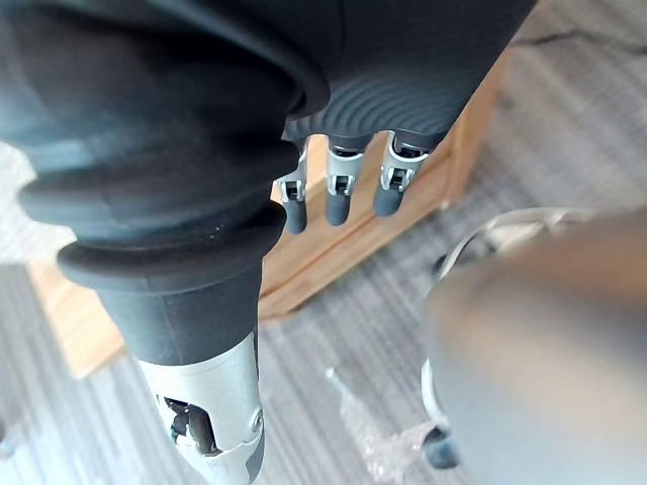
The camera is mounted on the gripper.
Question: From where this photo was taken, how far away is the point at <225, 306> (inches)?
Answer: around 2.6 in

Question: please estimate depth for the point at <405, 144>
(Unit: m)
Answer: around 0.122 m

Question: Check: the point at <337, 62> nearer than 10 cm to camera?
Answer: yes

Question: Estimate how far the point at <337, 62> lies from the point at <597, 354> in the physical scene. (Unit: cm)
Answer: around 9.3 cm

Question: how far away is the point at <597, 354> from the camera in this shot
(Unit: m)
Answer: around 0.075 m

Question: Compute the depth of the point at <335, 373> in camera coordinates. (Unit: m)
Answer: around 0.685 m

